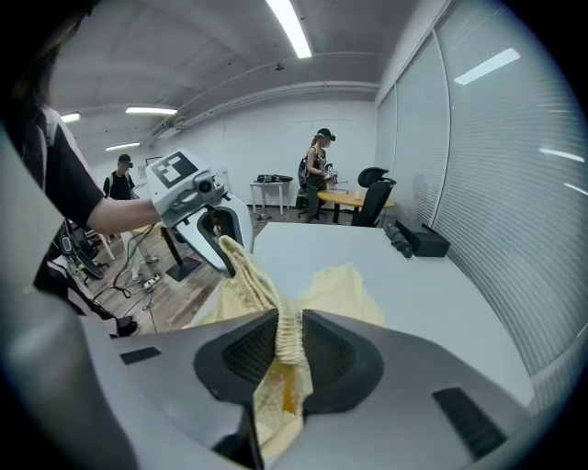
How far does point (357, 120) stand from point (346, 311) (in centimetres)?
340.2

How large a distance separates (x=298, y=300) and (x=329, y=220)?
7.932 feet

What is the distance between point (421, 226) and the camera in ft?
2.138

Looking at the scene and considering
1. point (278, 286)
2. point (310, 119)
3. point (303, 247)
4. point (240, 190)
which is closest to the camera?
point (278, 286)

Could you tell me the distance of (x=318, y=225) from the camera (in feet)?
2.685

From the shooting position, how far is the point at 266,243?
2.094 ft

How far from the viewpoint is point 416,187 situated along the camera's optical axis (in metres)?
1.013

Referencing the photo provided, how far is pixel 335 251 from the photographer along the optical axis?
569 millimetres

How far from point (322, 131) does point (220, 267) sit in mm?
2175

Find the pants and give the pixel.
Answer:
(287, 340)

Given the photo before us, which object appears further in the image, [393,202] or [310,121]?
[310,121]

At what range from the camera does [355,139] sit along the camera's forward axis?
7.714ft

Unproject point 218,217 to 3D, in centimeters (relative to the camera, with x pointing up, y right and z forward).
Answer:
(3.4, -11.2, 18.7)

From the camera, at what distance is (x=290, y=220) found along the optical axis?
108.68 inches

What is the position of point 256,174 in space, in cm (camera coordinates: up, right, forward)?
(164.9, -95.9, 323.1)

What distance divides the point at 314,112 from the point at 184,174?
134.89 inches

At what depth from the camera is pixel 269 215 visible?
3081mm

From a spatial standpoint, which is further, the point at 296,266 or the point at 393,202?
the point at 393,202
